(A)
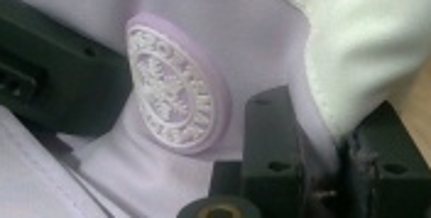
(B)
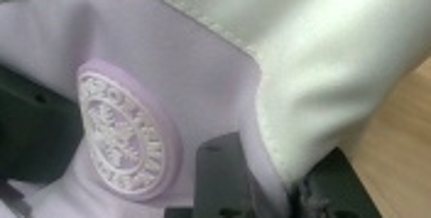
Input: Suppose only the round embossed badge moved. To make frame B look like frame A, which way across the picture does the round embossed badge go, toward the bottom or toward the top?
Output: toward the top
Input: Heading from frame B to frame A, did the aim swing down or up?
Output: down
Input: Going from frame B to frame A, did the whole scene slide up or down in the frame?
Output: up
